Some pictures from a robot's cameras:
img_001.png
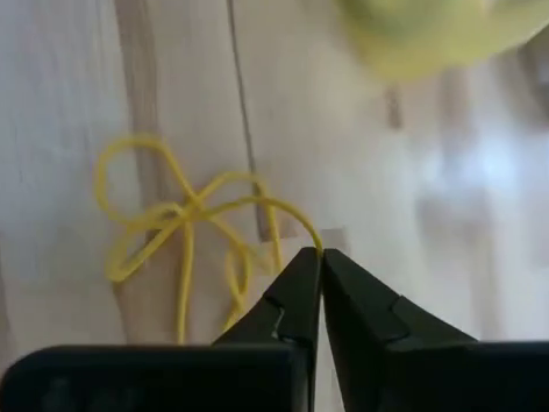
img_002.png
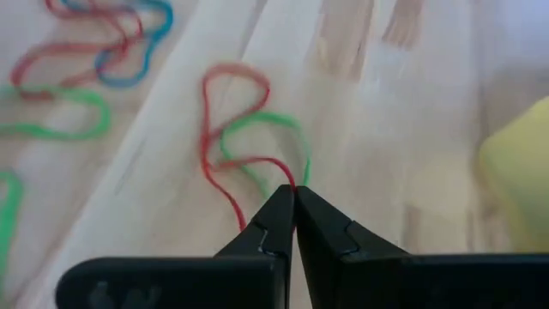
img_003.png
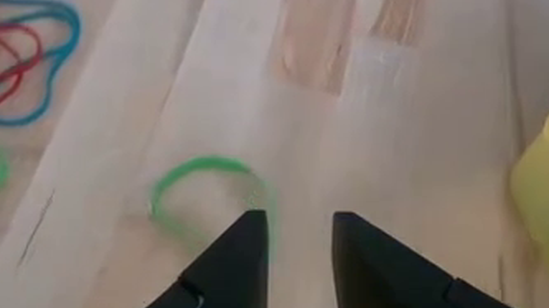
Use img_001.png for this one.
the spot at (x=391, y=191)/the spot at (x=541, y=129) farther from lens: The spot at (x=541, y=129)
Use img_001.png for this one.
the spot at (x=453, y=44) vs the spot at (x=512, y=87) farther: The spot at (x=512, y=87)
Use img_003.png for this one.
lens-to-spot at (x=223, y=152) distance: 26.2 centimeters
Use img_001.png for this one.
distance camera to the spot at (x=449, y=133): 20.8 centimeters
